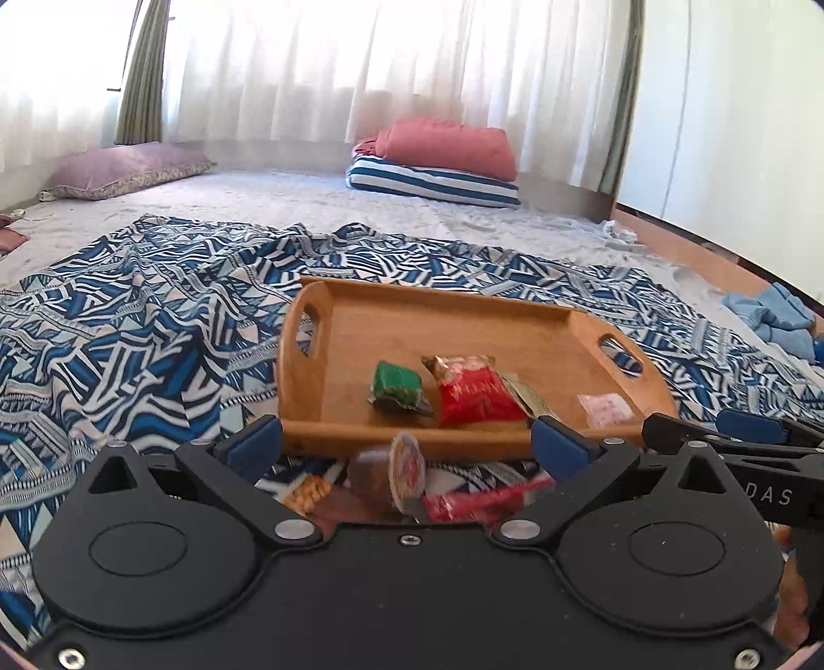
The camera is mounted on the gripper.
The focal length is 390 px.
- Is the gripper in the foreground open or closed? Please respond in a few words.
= The gripper is open.
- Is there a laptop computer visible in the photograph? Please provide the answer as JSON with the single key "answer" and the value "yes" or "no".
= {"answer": "no"}
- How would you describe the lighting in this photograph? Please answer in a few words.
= Bright daylight through sheer curtains.
- need width of the green packet located at (x=398, y=384)
In cm, please. Digits only.
= 4.1
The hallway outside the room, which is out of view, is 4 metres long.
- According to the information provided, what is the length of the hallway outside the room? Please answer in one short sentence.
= The hallway is 4 metres long.
